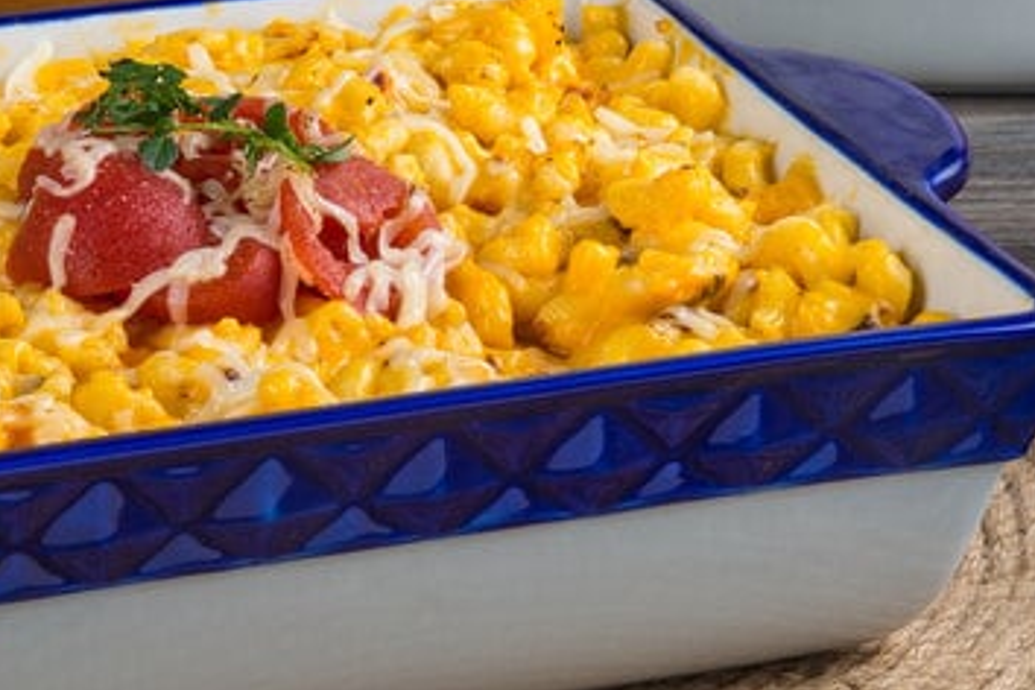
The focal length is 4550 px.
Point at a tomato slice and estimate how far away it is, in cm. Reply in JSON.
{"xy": [106, 229], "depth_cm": 99.4}
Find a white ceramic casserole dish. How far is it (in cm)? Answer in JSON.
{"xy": [346, 495], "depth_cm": 91.4}
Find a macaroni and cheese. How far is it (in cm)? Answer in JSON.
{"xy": [442, 103], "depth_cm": 109.9}
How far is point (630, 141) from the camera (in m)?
1.078
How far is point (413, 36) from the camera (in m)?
1.149
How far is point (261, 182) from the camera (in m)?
1.006
